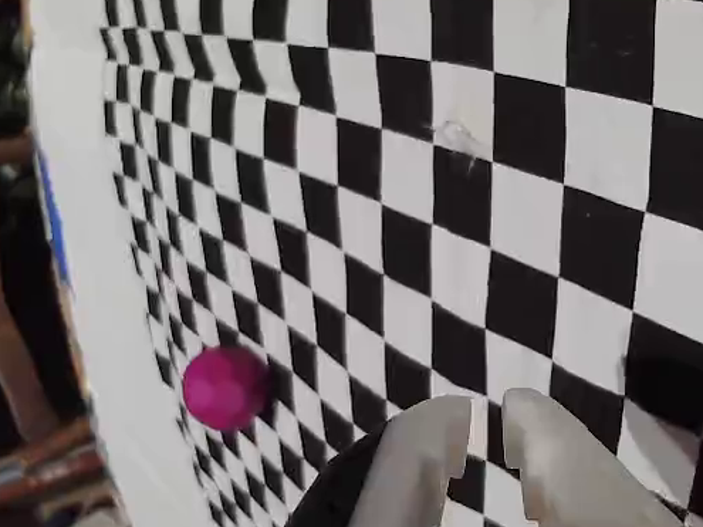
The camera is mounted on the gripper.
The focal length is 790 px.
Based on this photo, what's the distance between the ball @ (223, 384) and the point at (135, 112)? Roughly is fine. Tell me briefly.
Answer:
Estimated: 14 centimeters.
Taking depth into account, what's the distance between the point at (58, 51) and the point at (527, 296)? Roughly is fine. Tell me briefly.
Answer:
39 centimeters
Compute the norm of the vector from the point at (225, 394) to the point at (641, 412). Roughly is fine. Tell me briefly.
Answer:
Just about 17 centimeters.
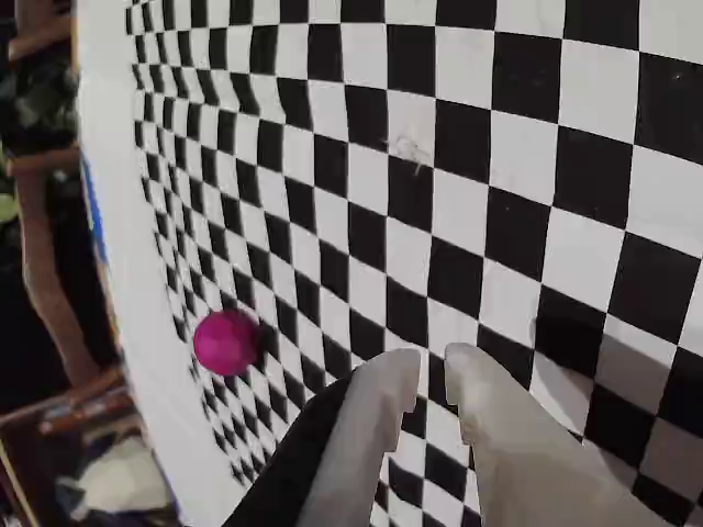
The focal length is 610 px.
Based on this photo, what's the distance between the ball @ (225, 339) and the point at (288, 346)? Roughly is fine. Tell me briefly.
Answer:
Estimated: 3 centimeters.
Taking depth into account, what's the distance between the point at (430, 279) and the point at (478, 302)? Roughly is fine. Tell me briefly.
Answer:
2 centimeters
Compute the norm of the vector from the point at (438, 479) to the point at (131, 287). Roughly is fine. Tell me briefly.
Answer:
Just about 39 centimeters.
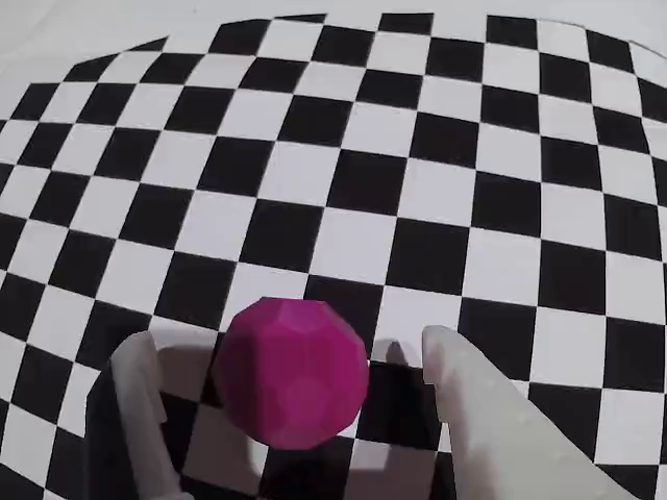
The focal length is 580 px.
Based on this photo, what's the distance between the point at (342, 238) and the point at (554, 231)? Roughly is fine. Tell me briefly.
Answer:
Estimated: 6 centimeters.
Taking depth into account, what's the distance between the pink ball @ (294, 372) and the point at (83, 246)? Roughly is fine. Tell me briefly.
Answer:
9 centimeters
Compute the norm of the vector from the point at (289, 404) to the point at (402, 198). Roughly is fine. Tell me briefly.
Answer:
Just about 7 centimeters.
